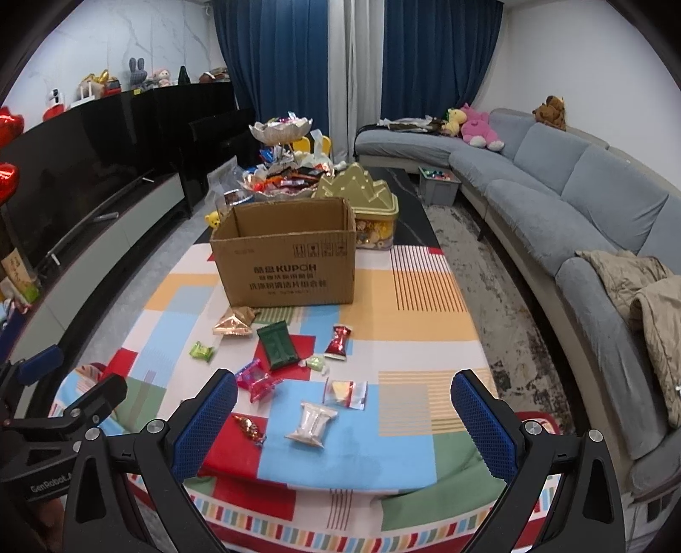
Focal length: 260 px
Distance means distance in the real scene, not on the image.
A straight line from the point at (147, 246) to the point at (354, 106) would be 2.268 m long.
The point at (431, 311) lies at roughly 0.473 m from the camera.
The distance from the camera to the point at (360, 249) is 0.622 m.
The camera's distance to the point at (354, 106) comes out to 2.155 m.
